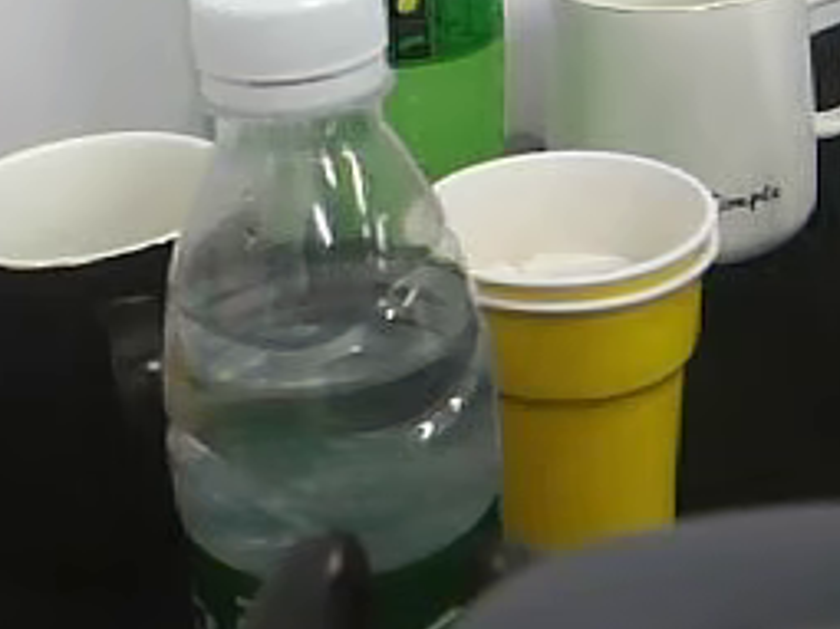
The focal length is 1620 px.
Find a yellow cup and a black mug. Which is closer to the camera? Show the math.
Yellow cup: pixel (588, 248), depth ≈ 40.8 cm
Black mug: pixel (84, 314), depth ≈ 36.9 cm
Compare the depths: 36.9 < 40.8
Closer to the camera: black mug
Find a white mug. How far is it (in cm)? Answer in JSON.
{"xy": [683, 34], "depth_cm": 50.1}
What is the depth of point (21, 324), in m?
0.373
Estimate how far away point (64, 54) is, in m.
0.487
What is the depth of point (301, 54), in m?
0.255
